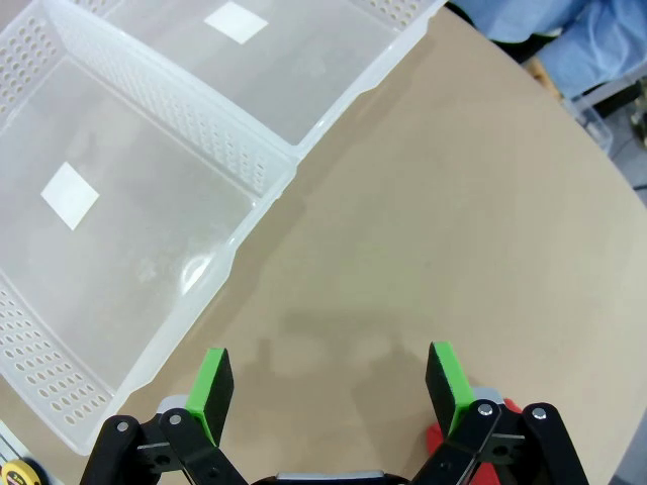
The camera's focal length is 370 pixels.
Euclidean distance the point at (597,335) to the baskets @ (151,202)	43.3 cm
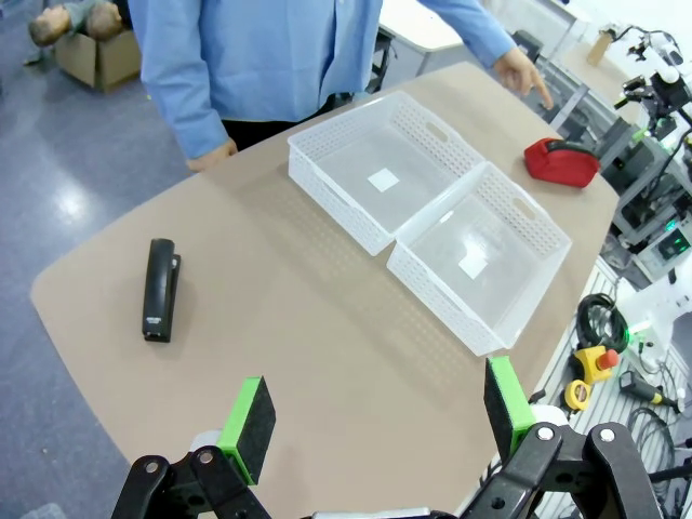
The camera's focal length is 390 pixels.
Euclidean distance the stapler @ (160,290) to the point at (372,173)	40.5 cm
